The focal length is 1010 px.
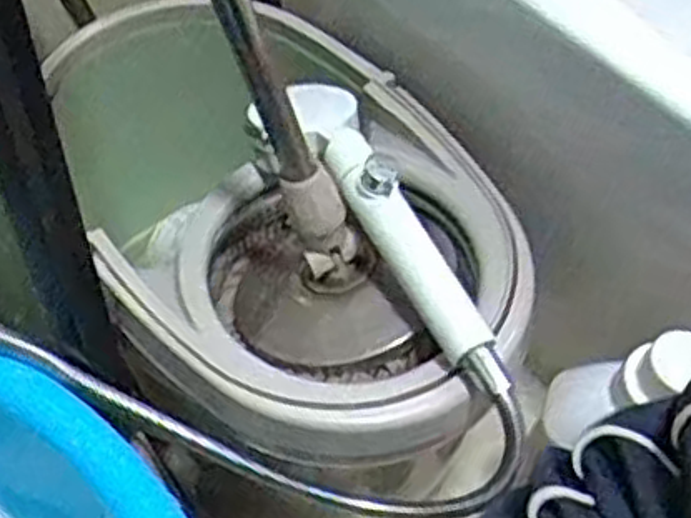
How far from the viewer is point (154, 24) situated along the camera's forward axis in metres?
0.82

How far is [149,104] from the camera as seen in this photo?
2.938ft

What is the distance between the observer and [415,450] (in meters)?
0.67

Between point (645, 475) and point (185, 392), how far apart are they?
1.359 ft

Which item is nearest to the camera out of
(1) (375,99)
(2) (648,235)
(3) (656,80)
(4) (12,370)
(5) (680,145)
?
(4) (12,370)

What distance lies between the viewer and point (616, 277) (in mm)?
761

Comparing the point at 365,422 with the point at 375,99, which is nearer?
the point at 365,422

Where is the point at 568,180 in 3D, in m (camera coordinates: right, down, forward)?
(0.155, -0.054, 0.715)

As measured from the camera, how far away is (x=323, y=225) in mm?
694

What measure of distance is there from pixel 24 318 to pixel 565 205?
1.376 ft

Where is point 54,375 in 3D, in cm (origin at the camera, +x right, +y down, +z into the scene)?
(-15.9, 6.3, 54.3)

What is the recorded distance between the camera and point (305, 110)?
0.72m

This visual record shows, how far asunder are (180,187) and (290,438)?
0.37 m

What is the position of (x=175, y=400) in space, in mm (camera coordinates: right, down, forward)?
(-116, 97, 685)

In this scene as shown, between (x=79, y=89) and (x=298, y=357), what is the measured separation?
35.3 cm

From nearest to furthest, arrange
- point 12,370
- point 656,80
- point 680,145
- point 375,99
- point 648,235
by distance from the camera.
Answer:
point 12,370 < point 680,145 < point 648,235 < point 375,99 < point 656,80

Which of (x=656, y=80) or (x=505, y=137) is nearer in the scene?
(x=505, y=137)

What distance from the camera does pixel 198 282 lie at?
69.9 cm

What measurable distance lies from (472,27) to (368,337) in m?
0.24

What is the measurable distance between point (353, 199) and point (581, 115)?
15.9 centimetres

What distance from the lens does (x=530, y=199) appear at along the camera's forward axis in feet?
2.48

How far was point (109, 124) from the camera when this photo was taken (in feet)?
3.02

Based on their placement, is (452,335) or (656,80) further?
(656,80)
